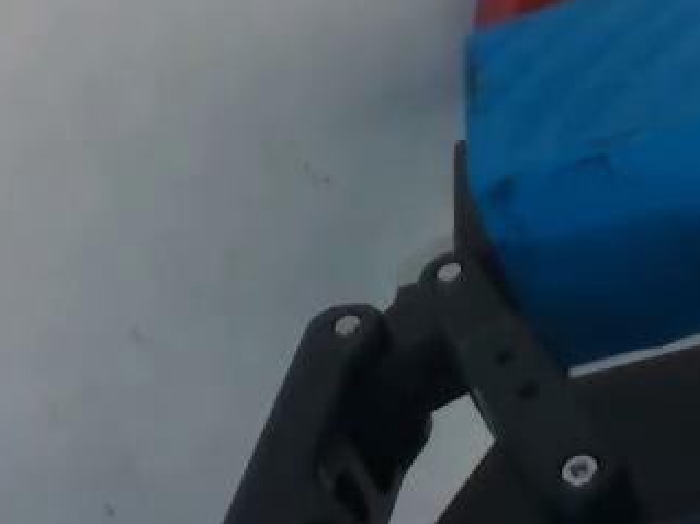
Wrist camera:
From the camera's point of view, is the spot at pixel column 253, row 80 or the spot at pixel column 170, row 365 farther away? the spot at pixel column 170, row 365
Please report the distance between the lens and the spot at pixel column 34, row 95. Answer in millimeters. 335 mm
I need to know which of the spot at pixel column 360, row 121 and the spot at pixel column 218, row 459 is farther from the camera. the spot at pixel column 218, row 459
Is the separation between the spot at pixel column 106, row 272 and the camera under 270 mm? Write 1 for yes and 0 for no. 0
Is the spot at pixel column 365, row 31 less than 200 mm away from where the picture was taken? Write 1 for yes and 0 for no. 0
